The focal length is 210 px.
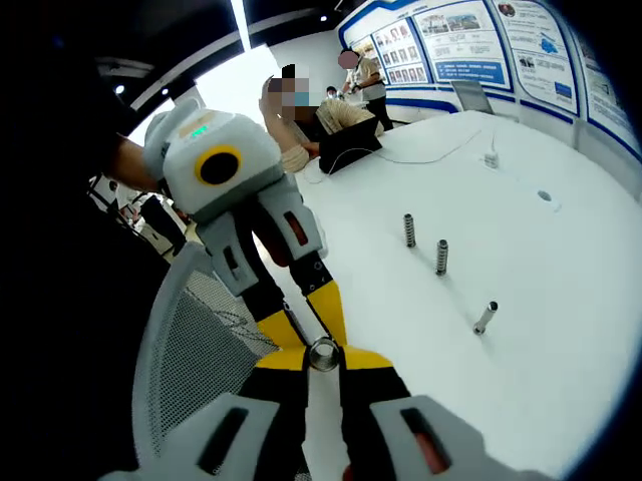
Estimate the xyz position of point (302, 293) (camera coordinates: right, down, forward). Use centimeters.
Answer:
(-1.4, 2.8, 12.9)

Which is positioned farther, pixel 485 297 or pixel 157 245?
pixel 157 245

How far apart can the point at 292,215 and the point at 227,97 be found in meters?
4.661

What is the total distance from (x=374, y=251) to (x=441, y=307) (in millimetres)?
144

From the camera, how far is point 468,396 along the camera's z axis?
0.456ft

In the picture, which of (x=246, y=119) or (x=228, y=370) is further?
(x=228, y=370)

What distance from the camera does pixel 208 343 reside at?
0.240m

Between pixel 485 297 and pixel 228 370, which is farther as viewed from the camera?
pixel 228 370

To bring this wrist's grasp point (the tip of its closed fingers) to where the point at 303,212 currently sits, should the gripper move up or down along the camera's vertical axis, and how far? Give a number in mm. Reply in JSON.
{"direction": "up", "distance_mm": 86}

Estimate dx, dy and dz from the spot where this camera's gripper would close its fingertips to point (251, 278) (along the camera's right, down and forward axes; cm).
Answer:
(-5.1, -4.3, 0.3)

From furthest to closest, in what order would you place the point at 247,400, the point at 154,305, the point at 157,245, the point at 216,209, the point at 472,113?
the point at 157,245
the point at 472,113
the point at 154,305
the point at 216,209
the point at 247,400

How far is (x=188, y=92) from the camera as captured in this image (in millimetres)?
2720

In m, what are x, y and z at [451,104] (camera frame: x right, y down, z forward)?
(1.593, -1.812, 1.831)

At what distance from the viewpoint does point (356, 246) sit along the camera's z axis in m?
0.358

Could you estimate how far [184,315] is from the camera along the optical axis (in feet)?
0.762

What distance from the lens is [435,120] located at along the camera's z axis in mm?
733

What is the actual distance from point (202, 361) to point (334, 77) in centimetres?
478.6

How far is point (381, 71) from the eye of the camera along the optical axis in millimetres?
2581

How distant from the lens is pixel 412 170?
47.6cm

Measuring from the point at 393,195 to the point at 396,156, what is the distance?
0.220 m

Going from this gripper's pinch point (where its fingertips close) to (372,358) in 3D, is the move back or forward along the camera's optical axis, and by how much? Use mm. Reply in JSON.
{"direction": "back", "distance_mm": 41}

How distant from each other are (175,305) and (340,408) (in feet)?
0.805

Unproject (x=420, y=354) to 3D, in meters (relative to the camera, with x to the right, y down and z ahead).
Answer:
(0.107, 0.119, 0.198)

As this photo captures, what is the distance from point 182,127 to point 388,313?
0.278m

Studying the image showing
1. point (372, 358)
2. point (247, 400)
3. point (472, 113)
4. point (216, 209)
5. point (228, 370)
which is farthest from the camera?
point (472, 113)

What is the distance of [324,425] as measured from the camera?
172 millimetres

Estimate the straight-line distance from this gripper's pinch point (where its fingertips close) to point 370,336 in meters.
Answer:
0.132
